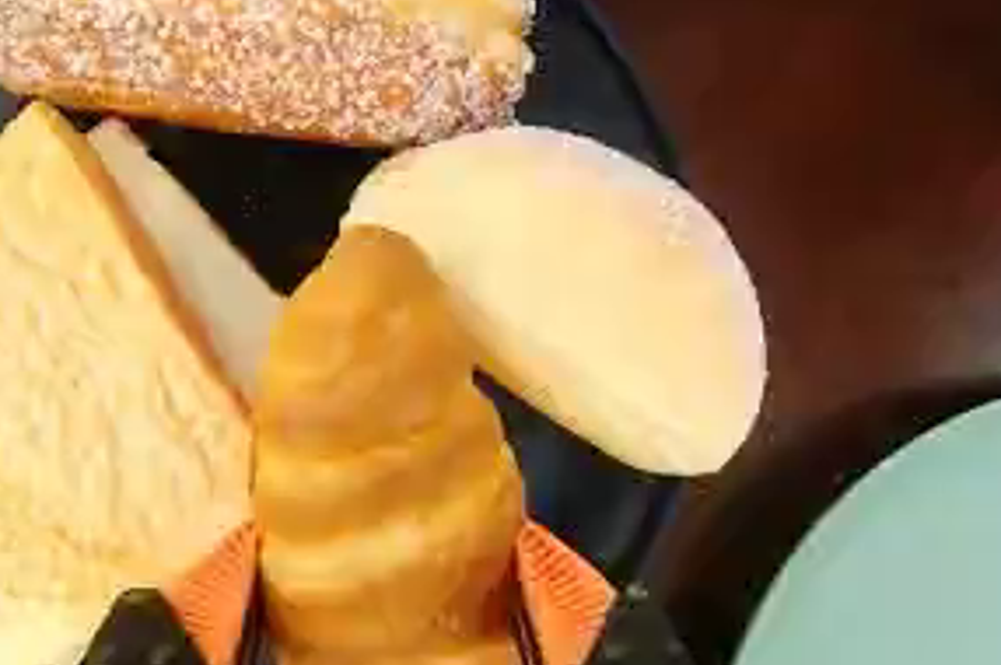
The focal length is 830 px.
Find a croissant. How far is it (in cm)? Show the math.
Location: (390, 495)
Opposite edges: (257, 519), (519, 519)
Span in pixels = 519 - 257 = 262 px
True span ≈ 5.4 cm
Depth = focal length × true span / span in pixels = 830 × 5.4 / 262 = 17.1 cm
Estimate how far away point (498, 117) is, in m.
0.20
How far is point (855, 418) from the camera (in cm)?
26.0
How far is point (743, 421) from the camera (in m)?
0.21
